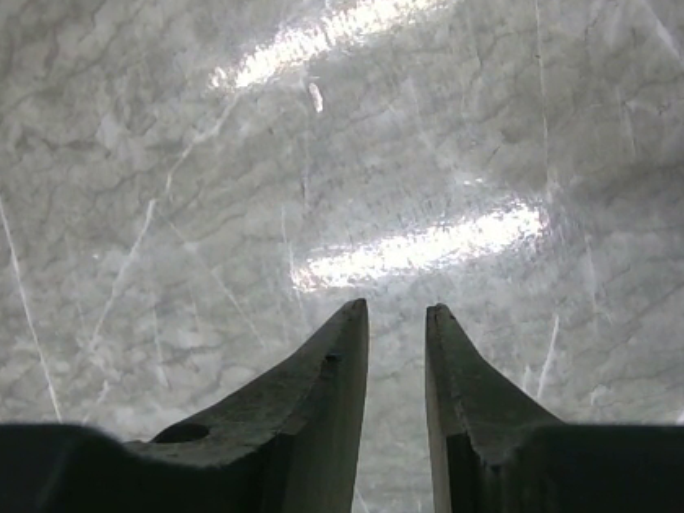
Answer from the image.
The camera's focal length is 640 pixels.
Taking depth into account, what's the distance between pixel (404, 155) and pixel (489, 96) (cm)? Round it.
approx. 3 centimeters
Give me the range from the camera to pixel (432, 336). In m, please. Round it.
approx. 0.12 meters
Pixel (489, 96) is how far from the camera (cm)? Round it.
approx. 17 centimeters
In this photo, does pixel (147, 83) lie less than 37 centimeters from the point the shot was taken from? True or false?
true
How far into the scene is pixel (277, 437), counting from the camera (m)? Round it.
approx. 0.08 meters
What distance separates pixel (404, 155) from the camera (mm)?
approx. 191 millimeters
